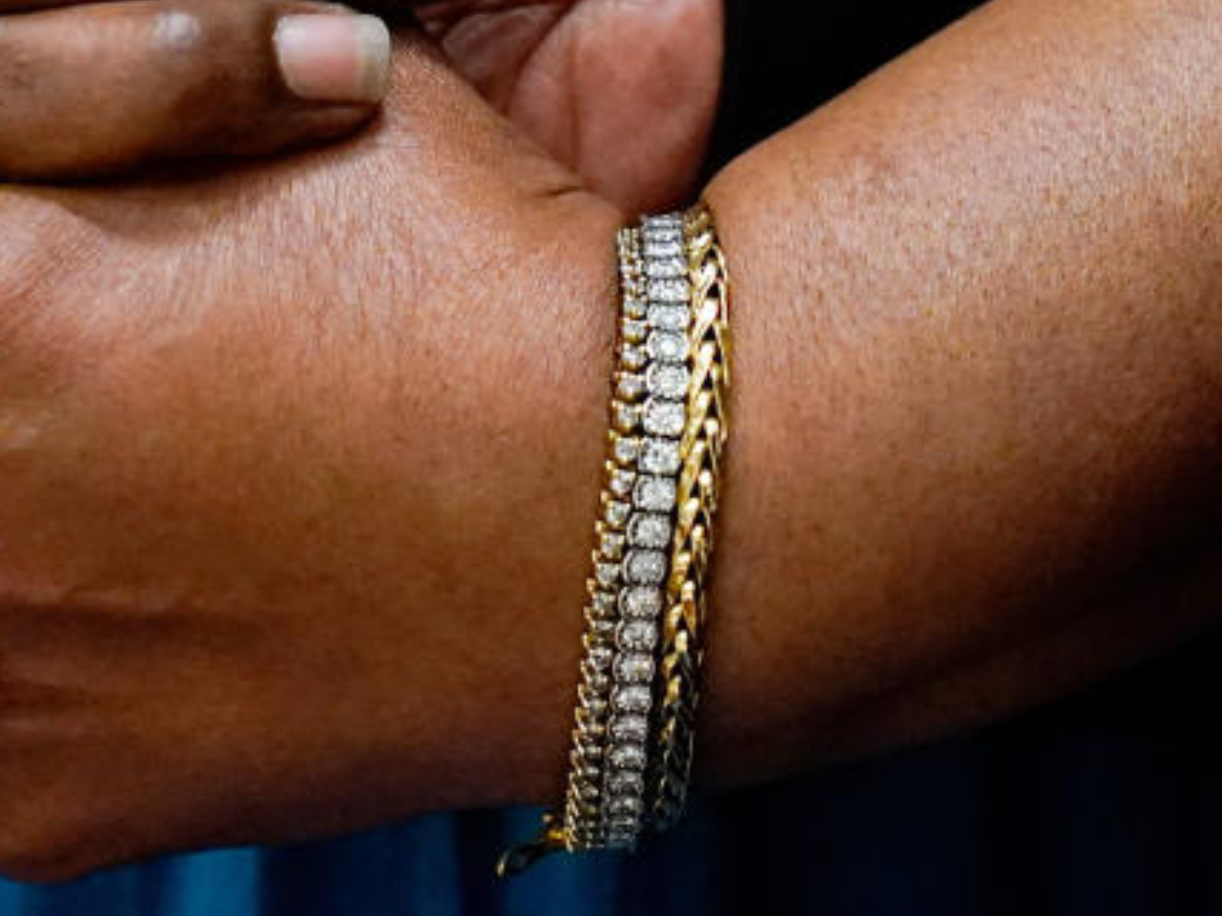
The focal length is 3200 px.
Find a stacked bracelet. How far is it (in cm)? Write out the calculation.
Location: (651, 548)
Opposite edges: (611, 845), (691, 210)
Size in the image = √((691 - 611)² + (845 - 210)²) = 640 px
Real size ≈ 6.3 cm
Distance from the camera = focal length · real size / size in the image = 3200 · 6.3 / 640 = 31.5 cm
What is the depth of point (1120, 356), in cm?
31.2
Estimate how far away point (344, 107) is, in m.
0.319
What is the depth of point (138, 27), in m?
0.308
